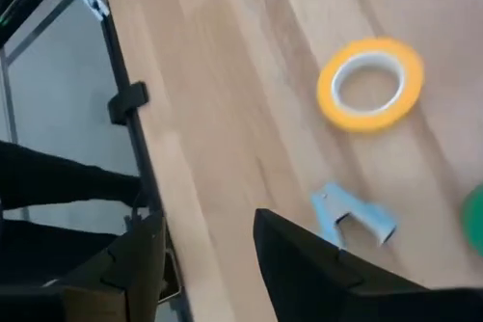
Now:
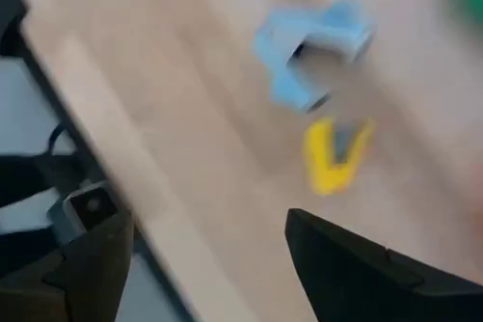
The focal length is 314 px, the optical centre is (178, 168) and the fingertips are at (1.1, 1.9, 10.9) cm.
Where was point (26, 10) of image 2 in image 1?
[146, 101]
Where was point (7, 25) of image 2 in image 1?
[126, 108]
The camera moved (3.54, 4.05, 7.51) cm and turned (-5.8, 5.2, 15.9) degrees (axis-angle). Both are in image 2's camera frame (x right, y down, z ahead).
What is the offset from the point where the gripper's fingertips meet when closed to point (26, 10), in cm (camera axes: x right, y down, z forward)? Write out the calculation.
In image 1: (146, 101)
Lens distortion: small
Corrected for the turn = (146, 101) rotated by (5.8, -5.2, -15.9) degrees = (93, 82)
Shift in y = 82 − 10 = 72 px
Pixels from centre = 82 − 168 = -86 px
Depth = (focal length × move down − pixels from centre × move ahead) ÷ shift = (314 × 4.05 − (-86) × 7.51) ÷ 72 = (1271.7 − (-645.86)) ÷ 72 = 1917.56 ÷ 72 = 26.6 cm
Right of the camera ≈ -13.1 cm
Down from the camera ≈ -13.6 cm
Offset = (right, down, depth) − fingertips = (-13.1, -13.6, 26.6) − (1.1, 1.9, 10.9) = (-14.2, -15.5, 15.7) cm
Between the fingers? no
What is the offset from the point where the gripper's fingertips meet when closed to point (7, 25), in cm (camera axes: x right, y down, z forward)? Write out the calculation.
In image 1: (126, 108)
Lens distortion: small
Corrected for the turn = (126, 108) rotated by (5.8, -5.2, -15.9) degrees = (75, 95)
Shift in y = 95 − 25 = 70 px
Pixels from centre = 95 − 168 = -73 px
Depth = (focal length × move down − pixels from centre × move ahead) ÷ shift = (314 × 4.05 − (-73) × 7.51) ÷ 70 = (1271.7 − (-548.23)) ÷ 70 = 1819.93 ÷ 70 = 26.0 cm
Right of the camera ≈ -14.4 cm
Down from the camera ≈ -12.0 cm
Offset = (right, down, depth) − fingertips = (-14.4, -12.0, 26.0) − (1.1, 1.9, 10.9) = (-15.5, -13.9, 15.1) cm
Between the fingers? no
